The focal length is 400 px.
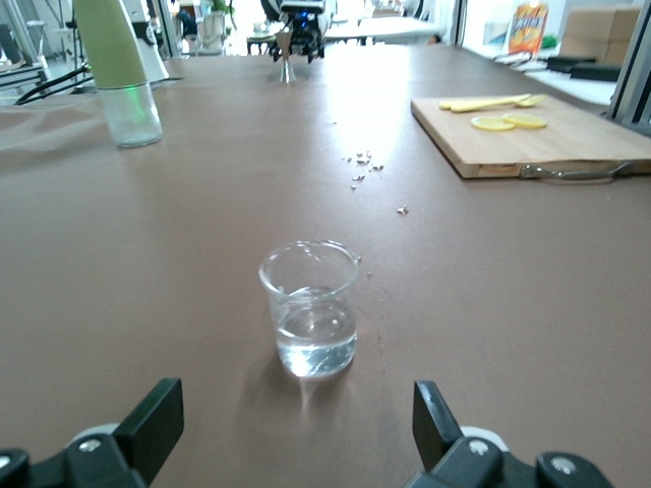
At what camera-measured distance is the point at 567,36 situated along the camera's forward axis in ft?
3.753

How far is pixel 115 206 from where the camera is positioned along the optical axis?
1.336ft

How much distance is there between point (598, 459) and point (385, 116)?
589 mm

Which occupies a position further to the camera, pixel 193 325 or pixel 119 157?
pixel 119 157

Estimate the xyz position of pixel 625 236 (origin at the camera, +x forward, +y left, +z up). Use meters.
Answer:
(0.316, -0.241, 0.008)

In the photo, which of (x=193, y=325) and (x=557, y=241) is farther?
(x=557, y=241)

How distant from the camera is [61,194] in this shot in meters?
0.439

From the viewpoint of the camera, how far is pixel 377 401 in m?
0.196

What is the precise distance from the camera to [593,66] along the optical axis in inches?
34.99

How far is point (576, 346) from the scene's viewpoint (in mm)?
221

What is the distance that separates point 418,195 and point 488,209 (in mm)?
69

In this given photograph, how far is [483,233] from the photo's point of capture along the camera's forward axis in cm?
33.0

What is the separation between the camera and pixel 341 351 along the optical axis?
21.1 centimetres

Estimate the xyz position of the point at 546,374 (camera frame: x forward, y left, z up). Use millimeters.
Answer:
(205, -115, -68)

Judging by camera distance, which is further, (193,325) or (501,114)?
(501,114)

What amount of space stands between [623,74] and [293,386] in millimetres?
636

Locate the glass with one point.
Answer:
(310, 310)

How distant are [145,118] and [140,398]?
0.494 metres
